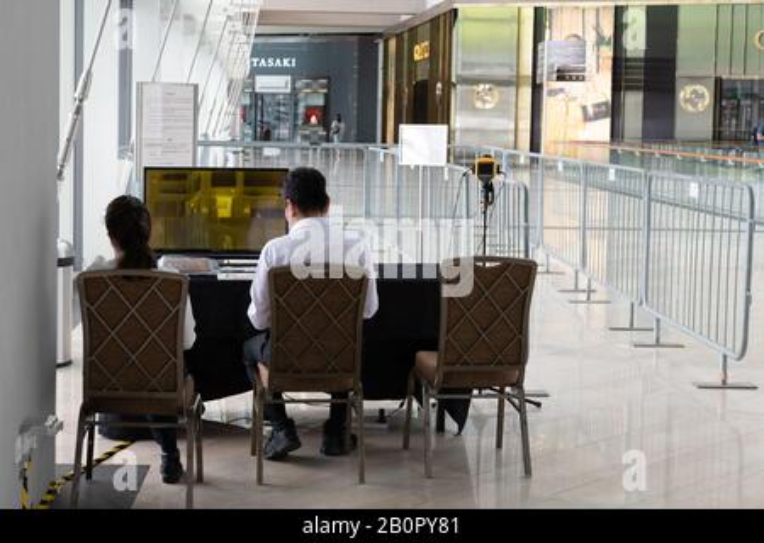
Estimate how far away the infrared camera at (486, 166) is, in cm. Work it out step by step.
Edge pixels: (479, 156), (493, 179)
Physical size ≈ 17.1 cm
Size in pixels = √((493 − 479)² + (179 − 156)²) = 27 px
Focal length ≈ 1460 px
Distance = focal length × physical size ÷ size in pixels = 1460 × 17.1 ÷ 27 = 924.7 cm
